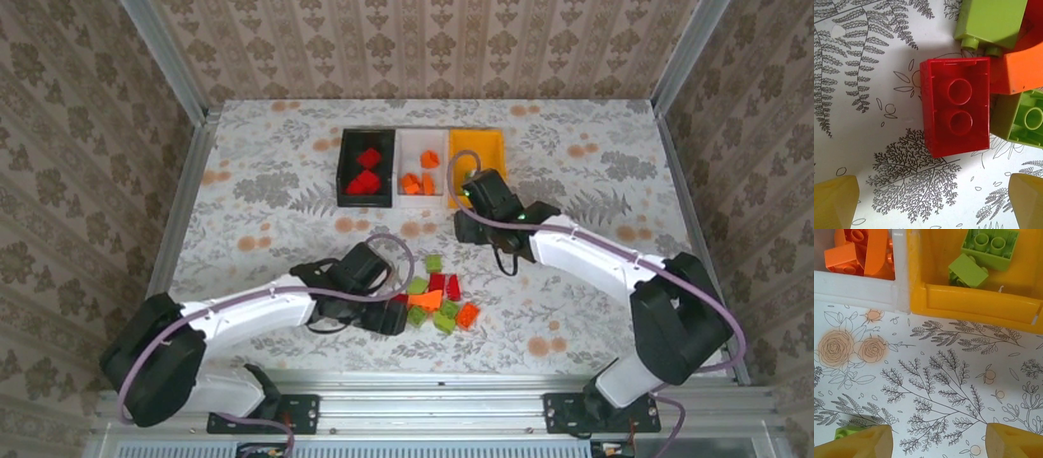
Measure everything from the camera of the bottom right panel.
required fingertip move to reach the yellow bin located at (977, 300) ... 1 inch to the right; 2 inches up; 4 inches forward.
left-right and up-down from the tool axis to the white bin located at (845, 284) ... 3 inches to the left; 2 inches up.
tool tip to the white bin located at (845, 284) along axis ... 5 inches.
